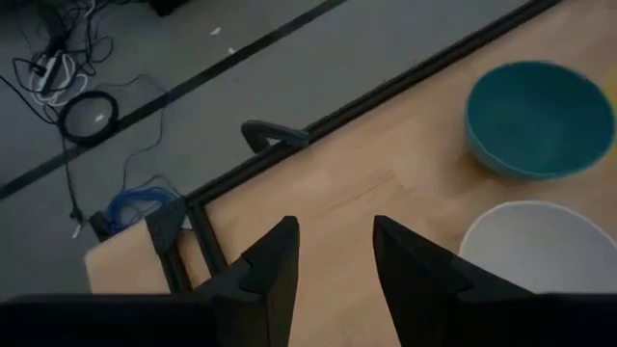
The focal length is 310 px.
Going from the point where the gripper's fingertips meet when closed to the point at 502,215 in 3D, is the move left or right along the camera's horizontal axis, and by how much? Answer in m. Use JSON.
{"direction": "right", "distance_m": 0.190}

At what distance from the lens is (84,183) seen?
138.6 centimetres

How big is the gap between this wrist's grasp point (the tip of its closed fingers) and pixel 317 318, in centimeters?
30.2

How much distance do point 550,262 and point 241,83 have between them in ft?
4.481

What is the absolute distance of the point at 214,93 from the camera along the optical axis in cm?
145.8

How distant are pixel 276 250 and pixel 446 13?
5.452ft

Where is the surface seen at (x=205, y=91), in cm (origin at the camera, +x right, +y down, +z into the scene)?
(-49.8, -40.5, 147.1)

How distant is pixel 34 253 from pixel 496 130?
171.2 cm

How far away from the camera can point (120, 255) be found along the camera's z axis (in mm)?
432

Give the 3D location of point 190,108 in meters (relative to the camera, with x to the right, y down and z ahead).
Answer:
(-0.562, -0.318, 1.450)

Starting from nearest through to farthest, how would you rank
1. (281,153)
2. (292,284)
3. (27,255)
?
1. (292,284)
2. (281,153)
3. (27,255)

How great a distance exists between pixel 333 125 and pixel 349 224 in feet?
0.466

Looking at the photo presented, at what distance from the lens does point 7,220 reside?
1.377 m

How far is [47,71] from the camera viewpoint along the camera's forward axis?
5.426 feet

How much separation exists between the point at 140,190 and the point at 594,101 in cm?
144.0

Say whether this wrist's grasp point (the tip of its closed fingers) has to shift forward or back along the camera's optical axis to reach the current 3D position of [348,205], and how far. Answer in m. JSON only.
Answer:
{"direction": "forward", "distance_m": 0.306}

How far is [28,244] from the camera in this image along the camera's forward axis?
1.318 m

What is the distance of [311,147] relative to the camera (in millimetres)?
455

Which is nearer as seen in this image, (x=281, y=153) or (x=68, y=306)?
(x=68, y=306)

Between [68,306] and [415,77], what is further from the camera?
[415,77]

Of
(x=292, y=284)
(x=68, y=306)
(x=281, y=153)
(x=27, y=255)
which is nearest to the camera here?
(x=68, y=306)

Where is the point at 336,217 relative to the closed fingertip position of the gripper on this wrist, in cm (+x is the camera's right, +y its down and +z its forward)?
(2.4, 3.5, 30.2)

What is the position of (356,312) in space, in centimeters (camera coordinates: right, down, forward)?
(5.3, 16.1, 36.7)

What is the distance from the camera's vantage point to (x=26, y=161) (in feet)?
4.860

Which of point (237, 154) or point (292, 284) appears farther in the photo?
point (237, 154)

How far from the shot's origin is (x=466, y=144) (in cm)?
42.0

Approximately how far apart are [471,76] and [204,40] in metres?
1.480
